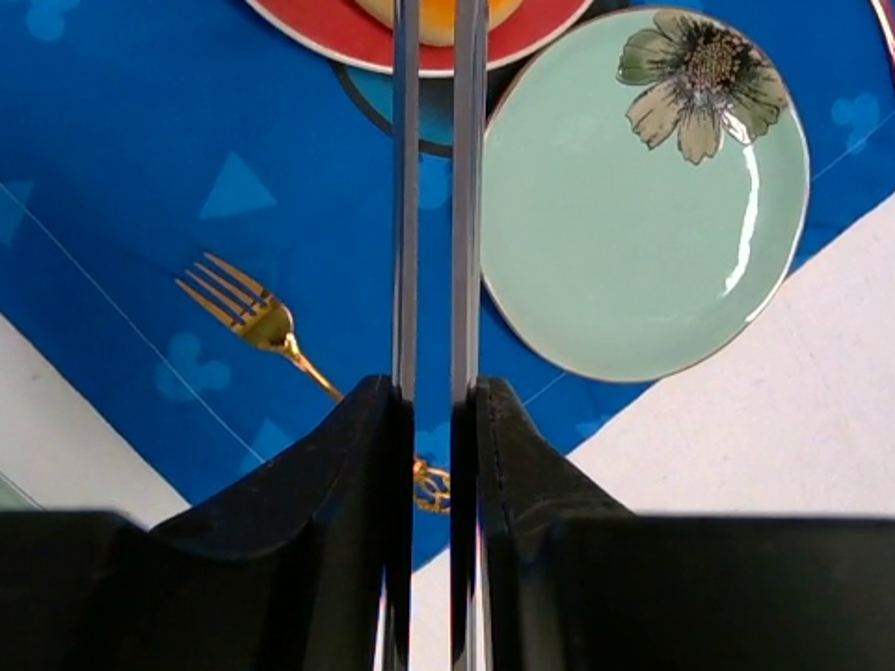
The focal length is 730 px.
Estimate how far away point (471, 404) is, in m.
0.124
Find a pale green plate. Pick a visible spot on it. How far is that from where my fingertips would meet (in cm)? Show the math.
Where the fingertips would meet: pixel (436, 392), depth ≈ 14.9 cm
Pale green plate: pixel (639, 233), depth ≈ 40.5 cm
Ahead = object depth − fingertip depth = 40.5 − 14.9 = 25.6 cm
Right of the fingertips ≈ 10.3 cm
Down from the fingertips ≈ -5.9 cm
Total distance = √(ahead² + right² + down²) = √(25.6² + 10.3² + (-5.9)²) = 28.2 cm
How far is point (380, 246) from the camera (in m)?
0.373
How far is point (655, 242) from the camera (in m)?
0.409
